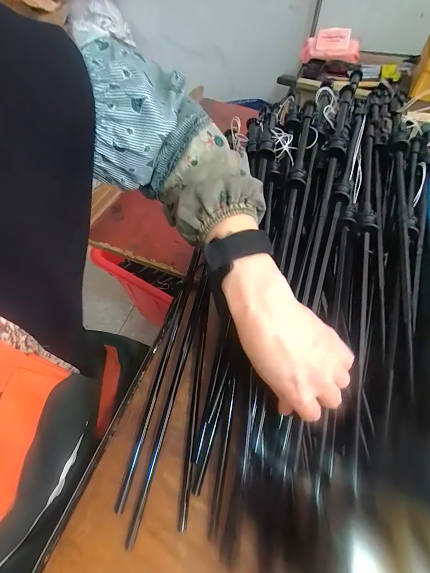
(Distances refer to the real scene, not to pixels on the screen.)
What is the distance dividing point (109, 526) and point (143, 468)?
0.05 m

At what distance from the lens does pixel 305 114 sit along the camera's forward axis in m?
0.43

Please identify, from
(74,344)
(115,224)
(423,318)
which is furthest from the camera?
(115,224)

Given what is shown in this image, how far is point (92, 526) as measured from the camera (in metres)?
0.27

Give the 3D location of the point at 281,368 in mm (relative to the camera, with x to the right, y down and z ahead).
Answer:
(52, 65, 219)

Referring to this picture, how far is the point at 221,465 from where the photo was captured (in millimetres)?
298

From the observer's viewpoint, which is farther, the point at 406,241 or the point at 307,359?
the point at 406,241

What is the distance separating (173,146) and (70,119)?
0.08m

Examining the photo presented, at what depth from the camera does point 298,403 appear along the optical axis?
22.2cm

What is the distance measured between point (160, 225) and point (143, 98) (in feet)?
0.77

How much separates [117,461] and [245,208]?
11.61 inches

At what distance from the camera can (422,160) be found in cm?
42.8

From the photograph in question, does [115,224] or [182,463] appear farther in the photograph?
[115,224]

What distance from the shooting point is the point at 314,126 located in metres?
0.44

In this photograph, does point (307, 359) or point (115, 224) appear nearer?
point (307, 359)

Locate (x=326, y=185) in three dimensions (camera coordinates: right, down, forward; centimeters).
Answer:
(15.9, -14.5, 39.8)

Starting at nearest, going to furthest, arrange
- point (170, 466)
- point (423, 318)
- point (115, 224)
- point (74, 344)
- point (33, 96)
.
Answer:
point (33, 96), point (74, 344), point (170, 466), point (423, 318), point (115, 224)

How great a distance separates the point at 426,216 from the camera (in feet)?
1.25

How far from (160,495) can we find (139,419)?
0.250 ft

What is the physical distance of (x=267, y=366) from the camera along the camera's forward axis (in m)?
0.23

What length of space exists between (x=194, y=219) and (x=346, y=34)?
1026 mm

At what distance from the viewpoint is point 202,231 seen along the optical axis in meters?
0.25

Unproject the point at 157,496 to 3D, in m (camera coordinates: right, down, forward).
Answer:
(-0.059, 0.213, 0.283)
